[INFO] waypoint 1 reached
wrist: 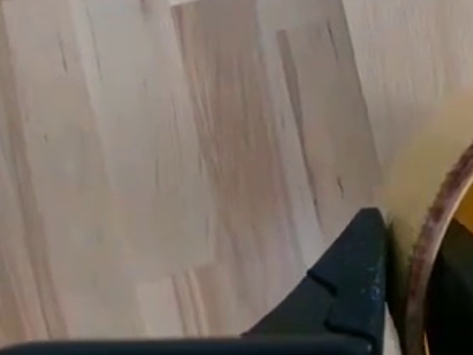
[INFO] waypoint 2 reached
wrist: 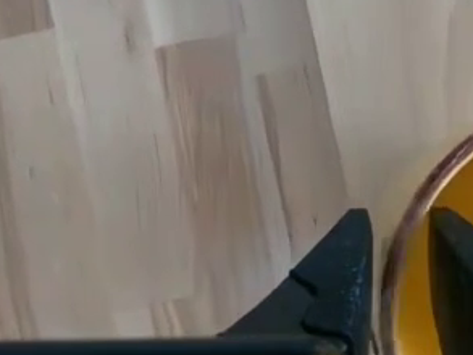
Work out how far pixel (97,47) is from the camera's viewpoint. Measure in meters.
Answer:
0.263 metres
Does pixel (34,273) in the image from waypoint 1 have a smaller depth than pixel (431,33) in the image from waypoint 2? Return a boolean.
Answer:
false
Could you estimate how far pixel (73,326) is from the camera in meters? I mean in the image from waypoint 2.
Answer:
0.271 metres
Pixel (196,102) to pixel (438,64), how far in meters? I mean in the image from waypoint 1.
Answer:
0.111 metres
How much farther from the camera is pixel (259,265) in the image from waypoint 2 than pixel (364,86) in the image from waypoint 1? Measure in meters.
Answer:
0.071 metres
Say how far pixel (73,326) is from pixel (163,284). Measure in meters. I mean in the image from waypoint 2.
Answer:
0.046 metres
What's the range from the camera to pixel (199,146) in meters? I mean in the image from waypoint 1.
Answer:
0.245 metres
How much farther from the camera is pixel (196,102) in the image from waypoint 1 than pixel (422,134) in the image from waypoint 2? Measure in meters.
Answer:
0.048 metres
